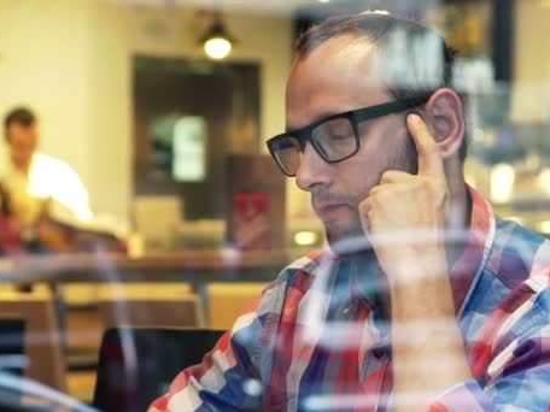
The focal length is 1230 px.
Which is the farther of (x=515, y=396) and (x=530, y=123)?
(x=530, y=123)

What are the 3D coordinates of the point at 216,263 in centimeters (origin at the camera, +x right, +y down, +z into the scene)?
(-17, 17, 366)

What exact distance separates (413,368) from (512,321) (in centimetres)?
11

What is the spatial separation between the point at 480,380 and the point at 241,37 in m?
3.62

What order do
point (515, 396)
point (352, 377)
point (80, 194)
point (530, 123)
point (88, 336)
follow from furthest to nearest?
1. point (530, 123)
2. point (80, 194)
3. point (88, 336)
4. point (352, 377)
5. point (515, 396)

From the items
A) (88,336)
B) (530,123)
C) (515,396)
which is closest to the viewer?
(515,396)

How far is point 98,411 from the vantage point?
159 centimetres

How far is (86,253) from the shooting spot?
4345 millimetres

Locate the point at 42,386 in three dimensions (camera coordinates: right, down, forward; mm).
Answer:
(-338, 263, 1792)

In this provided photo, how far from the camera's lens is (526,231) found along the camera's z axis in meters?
1.25

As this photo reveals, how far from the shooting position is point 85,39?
22.4 ft

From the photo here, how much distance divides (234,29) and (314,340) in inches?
134

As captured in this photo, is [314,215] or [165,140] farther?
[165,140]

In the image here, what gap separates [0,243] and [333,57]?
12.0 feet

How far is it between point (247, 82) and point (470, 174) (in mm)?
3457

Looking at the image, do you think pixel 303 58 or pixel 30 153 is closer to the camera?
pixel 303 58

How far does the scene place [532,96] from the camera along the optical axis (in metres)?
6.53

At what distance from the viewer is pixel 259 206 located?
2471mm

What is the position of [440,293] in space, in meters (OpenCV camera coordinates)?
(0.15, 0.08, 1.09)

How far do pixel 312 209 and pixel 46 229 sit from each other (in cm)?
341

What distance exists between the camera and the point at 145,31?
700 centimetres

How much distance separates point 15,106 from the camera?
6.88 meters

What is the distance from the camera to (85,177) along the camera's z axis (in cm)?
673
